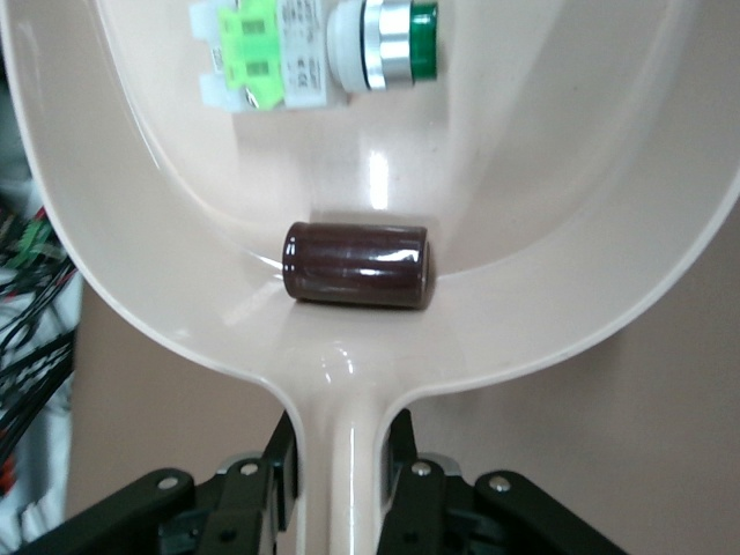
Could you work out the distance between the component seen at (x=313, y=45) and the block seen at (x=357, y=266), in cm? Around 8.0 centimeters, point to point.
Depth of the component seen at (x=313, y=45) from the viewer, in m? It's 0.156 meters away.
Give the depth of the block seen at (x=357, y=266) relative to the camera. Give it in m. Estimated at 0.172 meters.
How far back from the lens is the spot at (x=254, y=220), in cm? It's about 18.8 centimeters away.
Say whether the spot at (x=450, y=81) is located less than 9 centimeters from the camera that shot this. nope
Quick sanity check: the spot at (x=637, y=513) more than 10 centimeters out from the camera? yep
